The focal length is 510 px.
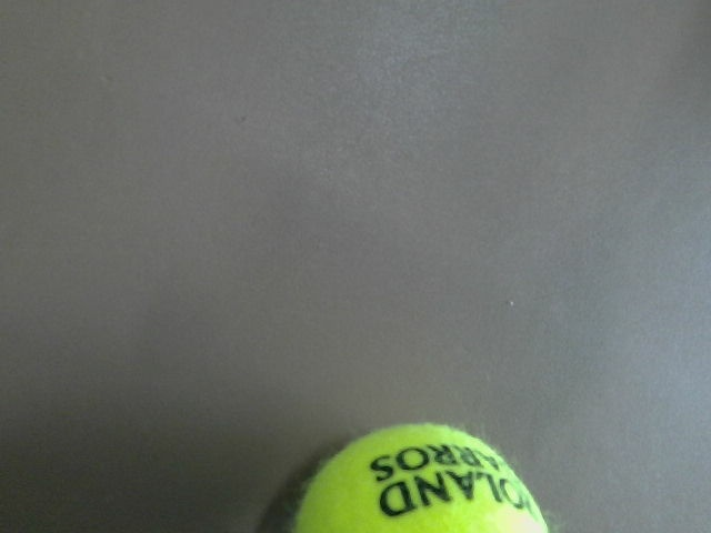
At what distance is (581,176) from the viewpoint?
0.184 meters

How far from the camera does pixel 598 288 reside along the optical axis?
18.5cm

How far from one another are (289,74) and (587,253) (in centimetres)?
12.0

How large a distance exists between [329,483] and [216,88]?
120mm

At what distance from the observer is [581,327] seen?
18.4 cm

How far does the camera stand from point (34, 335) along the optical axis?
5.88 inches

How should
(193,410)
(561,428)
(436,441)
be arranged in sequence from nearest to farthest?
(436,441)
(193,410)
(561,428)

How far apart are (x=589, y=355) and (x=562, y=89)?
3.77 inches

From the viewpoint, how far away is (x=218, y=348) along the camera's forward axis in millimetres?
159

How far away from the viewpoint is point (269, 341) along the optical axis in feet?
0.533

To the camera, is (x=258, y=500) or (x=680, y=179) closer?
(x=258, y=500)

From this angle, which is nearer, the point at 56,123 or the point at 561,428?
the point at 56,123

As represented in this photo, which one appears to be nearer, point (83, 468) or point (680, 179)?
point (83, 468)

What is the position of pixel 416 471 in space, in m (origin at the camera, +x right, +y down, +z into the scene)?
(0.014, 0.050, 0.123)

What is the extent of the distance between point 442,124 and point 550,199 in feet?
0.154

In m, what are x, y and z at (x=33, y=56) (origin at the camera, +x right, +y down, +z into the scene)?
(-0.095, -0.061, 0.150)

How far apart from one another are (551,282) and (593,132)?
0.186 feet

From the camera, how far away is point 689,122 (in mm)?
193

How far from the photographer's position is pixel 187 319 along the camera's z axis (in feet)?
0.517

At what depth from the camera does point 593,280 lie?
0.185m

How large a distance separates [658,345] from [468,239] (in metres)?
0.084

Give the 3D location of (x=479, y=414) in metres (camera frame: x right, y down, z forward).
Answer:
(0.042, 0.051, 0.176)

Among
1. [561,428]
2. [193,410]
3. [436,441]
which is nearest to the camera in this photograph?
[436,441]
